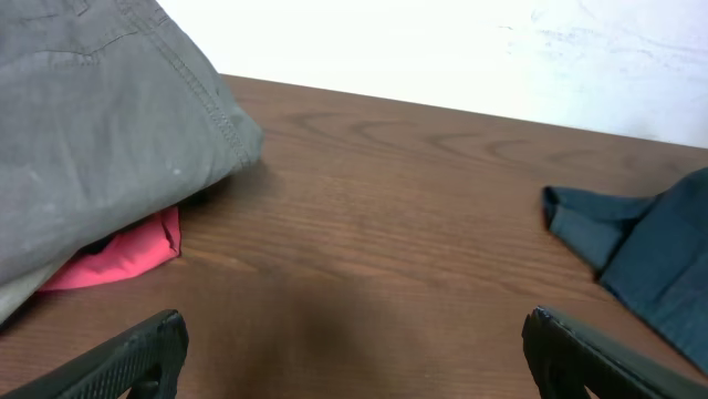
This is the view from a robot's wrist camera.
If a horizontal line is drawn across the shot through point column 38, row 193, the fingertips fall below it.
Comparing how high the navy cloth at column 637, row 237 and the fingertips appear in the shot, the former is higher.
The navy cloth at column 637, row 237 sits 446 mm from the gripper's fingertips.
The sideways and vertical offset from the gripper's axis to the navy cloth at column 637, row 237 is 320 mm to the right and 145 mm down.
